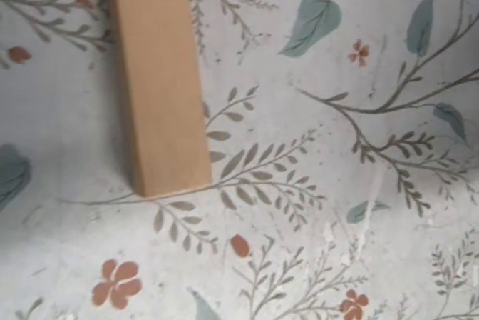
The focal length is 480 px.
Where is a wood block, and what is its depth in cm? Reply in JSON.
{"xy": [172, 163], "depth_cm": 15.6}
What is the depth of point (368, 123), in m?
0.21
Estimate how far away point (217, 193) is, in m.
0.18
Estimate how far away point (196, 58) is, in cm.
15.8
